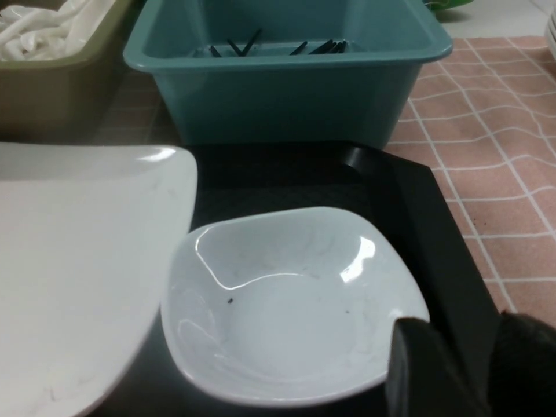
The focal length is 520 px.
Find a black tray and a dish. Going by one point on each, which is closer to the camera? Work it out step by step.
Black tray: at (258, 178), depth ≈ 40.5 cm
Dish: at (292, 291), depth ≈ 31.1 cm
Depths: 31.1 < 40.5
Closer: dish
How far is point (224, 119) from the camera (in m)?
0.401
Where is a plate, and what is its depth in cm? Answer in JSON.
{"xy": [37, 227], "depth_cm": 36.4}
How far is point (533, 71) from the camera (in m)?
0.535
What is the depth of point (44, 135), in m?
0.421
